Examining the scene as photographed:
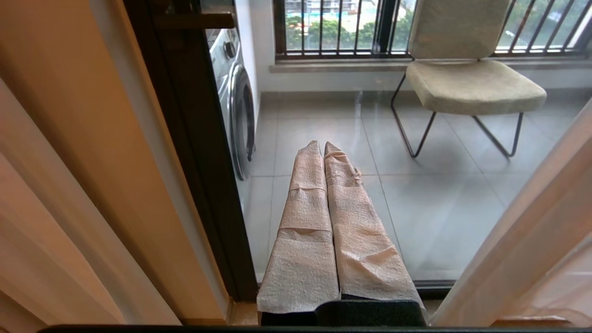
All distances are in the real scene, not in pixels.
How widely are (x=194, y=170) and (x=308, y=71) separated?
4.631ft

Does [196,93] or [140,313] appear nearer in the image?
[196,93]

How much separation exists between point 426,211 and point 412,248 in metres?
0.214

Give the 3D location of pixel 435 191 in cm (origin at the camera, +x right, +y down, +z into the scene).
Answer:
(68.4, 6.6, 148.9)

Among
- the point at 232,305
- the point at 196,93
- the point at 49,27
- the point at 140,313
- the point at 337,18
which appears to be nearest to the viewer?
the point at 49,27

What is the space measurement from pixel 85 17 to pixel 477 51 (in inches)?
70.53

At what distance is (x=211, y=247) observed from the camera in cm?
88.1

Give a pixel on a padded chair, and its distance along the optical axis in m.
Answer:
[462,69], 1.585 m

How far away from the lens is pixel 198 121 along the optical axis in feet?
1.990

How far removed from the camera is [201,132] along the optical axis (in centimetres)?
62.5

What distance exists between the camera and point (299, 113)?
1906 millimetres

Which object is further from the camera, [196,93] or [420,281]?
[420,281]

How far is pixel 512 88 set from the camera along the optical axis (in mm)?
1423

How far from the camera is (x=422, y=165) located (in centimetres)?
160.4

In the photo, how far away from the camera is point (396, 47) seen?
1.893 meters

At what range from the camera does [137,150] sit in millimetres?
545

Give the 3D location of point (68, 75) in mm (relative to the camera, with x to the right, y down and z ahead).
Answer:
(-344, -156, 454)

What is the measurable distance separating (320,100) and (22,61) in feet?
5.518
